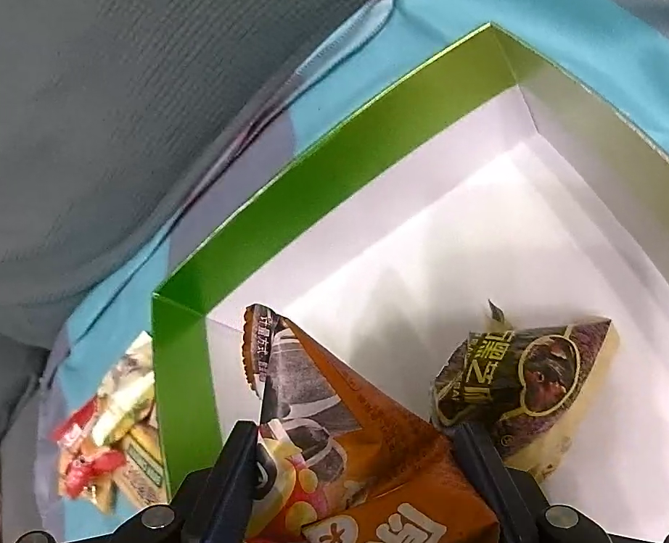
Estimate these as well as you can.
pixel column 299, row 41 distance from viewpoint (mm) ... 337
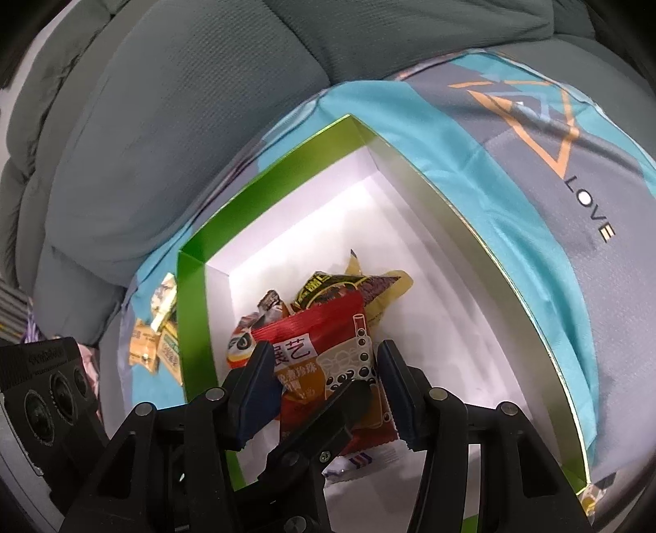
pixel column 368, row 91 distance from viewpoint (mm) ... 250
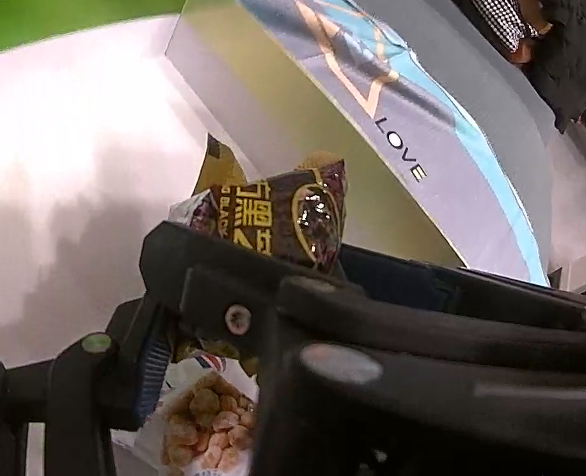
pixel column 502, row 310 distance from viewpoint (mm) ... 98
